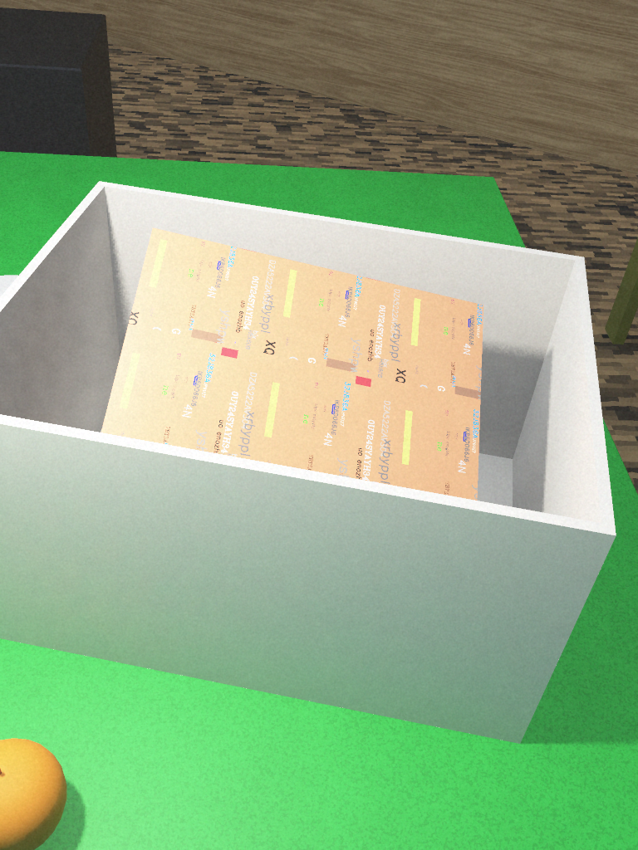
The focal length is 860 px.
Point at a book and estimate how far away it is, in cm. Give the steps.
Location: (300, 368)
Edges: (127, 330), (480, 394)
Size in the image = sqrt((480 - 127)**2 + (394 - 330)**2) = 359 px
Actual size ~ 24.0 cm
Depth = focal length * actual size / size in the image = 860 * 24.0 / 359 = 57.5 cm
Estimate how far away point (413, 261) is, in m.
0.70
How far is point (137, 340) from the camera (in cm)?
54.9
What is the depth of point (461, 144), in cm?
322.2
